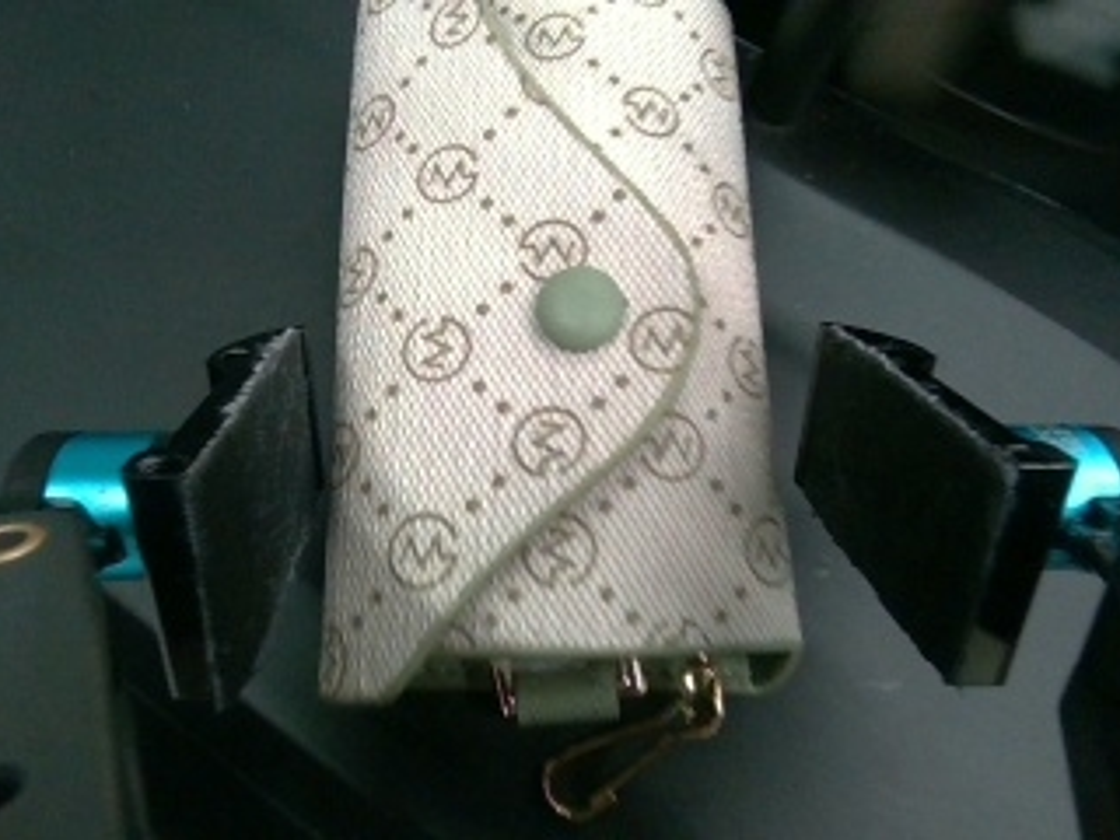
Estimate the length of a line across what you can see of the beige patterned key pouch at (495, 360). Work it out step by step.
Real size: about 5.2 cm
Edge pixels: (341, 360), (761, 360)
Apparent size = 761 - 341 = 420 px
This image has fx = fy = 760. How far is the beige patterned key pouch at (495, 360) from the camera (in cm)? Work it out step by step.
Distance from the camera = focal length * real size / apparent size = 760 * 5.2 / 420 = 9.4 cm
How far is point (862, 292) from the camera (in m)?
0.13
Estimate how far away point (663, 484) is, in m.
0.09
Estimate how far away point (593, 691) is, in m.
0.10
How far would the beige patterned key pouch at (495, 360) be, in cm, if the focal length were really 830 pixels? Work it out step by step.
Distance from the camera = focal length * real size / apparent size = 830 * 5.2 / 420 = 10.3 cm
